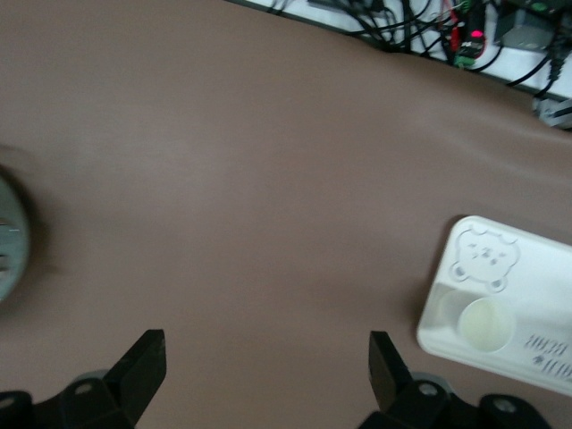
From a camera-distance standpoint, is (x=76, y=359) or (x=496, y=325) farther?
(x=76, y=359)

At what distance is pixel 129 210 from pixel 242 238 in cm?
17.5

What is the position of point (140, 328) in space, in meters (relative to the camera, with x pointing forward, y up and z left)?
(0.525, -0.168, 0.226)

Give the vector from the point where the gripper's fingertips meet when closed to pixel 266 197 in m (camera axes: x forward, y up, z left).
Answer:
(0.358, 0.093, 0.023)

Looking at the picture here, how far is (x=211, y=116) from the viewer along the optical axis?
515 mm

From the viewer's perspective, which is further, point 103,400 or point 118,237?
point 118,237

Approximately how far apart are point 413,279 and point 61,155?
56.3cm

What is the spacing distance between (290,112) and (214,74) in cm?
12.7

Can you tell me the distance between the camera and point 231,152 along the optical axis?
518mm

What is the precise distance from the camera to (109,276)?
1.707 feet

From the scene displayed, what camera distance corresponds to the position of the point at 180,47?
50.9 centimetres

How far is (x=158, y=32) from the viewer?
1.664ft

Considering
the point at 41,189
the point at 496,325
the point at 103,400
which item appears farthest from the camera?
the point at 41,189

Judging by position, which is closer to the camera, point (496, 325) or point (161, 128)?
point (496, 325)

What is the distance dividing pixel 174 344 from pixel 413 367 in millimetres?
373

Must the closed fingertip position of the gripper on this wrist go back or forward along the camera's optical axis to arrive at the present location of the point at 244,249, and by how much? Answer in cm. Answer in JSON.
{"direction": "forward", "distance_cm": 36.1}

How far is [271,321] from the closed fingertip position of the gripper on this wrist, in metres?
0.379

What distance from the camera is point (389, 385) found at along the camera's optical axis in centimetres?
11.8

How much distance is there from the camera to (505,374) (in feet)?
1.783

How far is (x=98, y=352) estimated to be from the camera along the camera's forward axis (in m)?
0.525

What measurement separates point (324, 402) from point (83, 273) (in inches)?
16.55

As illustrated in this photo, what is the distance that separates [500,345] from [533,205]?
8.97 inches

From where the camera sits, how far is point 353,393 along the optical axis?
0.539 m

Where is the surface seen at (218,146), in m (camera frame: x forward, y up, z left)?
(0.517, 0.108, 0.105)

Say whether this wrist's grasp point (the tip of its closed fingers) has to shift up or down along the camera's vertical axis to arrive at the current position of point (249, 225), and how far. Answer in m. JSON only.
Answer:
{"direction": "up", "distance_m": 0.051}

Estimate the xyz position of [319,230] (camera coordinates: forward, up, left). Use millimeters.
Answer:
(527, -18, -46)

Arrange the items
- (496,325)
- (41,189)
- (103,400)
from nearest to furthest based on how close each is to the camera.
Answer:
(103,400) < (496,325) < (41,189)
